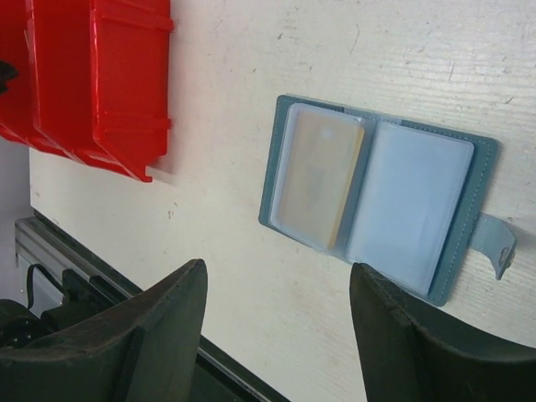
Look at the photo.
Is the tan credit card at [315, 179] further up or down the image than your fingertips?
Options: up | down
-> up
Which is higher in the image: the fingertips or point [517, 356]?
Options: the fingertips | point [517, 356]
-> the fingertips
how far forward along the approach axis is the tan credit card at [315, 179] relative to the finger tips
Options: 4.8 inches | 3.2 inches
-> 4.8 inches
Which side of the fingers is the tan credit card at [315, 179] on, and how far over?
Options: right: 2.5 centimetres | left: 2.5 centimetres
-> right: 2.5 centimetres
